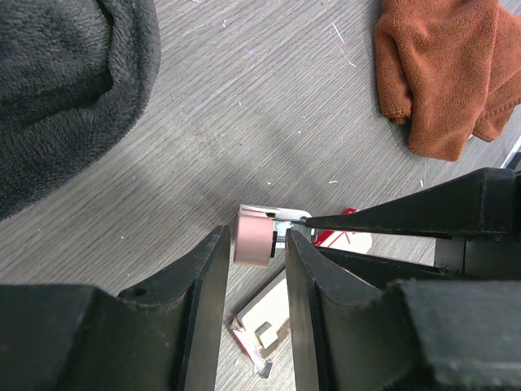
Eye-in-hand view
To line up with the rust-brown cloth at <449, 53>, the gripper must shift right.
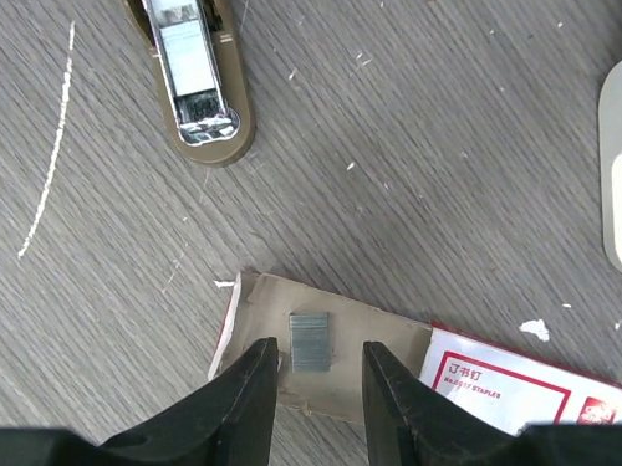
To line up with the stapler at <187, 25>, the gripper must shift left.
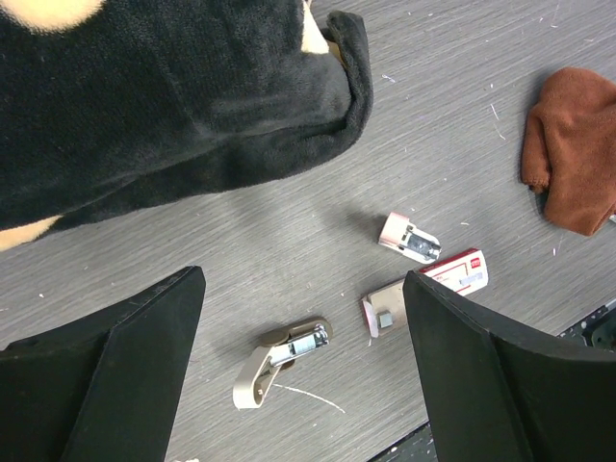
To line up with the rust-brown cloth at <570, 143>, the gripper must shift right.
